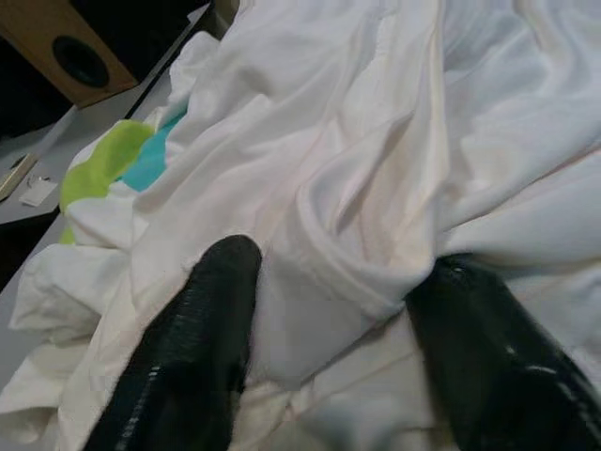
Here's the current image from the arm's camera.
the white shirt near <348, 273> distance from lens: 8 centimeters
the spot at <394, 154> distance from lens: 10 centimeters
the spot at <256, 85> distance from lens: 17 centimeters
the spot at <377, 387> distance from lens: 8 centimeters
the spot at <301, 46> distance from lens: 16 centimeters
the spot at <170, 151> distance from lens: 19 centimeters
